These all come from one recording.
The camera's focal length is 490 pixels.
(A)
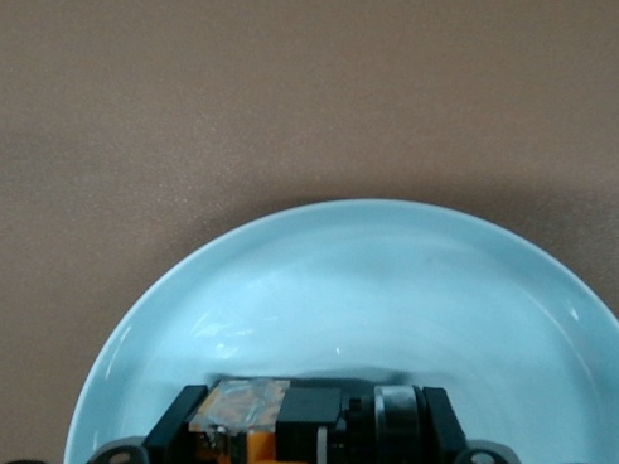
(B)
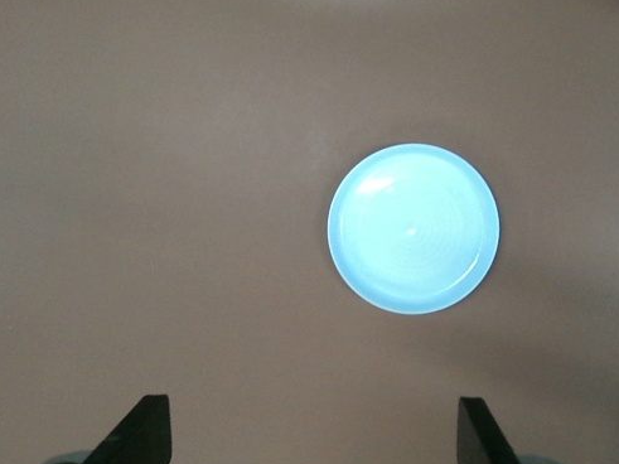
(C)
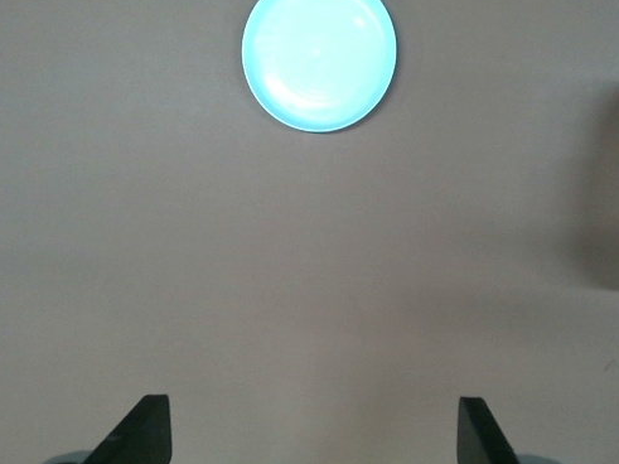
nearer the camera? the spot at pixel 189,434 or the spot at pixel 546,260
spot at pixel 546,260
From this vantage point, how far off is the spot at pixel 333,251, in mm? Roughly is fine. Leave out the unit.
640
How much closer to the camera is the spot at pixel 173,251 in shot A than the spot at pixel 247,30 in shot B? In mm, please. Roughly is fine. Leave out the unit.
412
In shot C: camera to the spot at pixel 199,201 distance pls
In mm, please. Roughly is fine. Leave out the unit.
654
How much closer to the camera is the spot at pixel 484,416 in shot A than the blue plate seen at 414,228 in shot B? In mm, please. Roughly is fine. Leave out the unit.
384
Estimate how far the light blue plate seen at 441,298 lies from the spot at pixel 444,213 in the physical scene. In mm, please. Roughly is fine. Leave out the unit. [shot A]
27
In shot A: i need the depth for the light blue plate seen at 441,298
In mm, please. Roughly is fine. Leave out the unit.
150
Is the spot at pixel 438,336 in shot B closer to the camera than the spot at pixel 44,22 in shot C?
Yes
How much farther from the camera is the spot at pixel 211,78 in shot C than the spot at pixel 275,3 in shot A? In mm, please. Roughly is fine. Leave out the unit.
465
